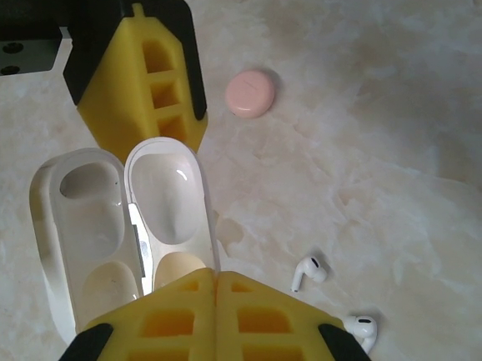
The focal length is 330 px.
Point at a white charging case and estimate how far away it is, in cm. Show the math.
Position in the image: (121, 231)
Edges: (39, 253), (210, 219)
Size in pixels = √((210 - 39)² + (253 - 219)²) = 174 px
True size ≈ 4.9 cm
Distance = focal length × true size / size in pixels = 330 × 4.9 / 174 = 9.3 cm
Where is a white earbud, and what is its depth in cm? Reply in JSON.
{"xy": [362, 327], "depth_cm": 23.5}
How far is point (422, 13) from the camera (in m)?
0.30
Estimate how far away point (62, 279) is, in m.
0.09
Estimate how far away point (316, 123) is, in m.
0.30
